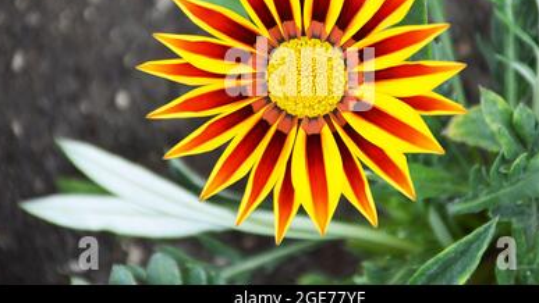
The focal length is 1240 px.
quick q: the silvery green leaf at 112,217 farther from cam than the gazania flower? Answer yes or no.
=> Yes
Tell which is farther away: the narrow green leaf at 529,179 or the spot at 106,64.
=> spot at 106,64
what depth is the striped petal at 316,174 at
Answer in inches.
=> 12.3
In the actual world, the yellow disc florets at 307,77 is how far from the silvery green leaf at 112,217? Answer in inches.
=> 3.3
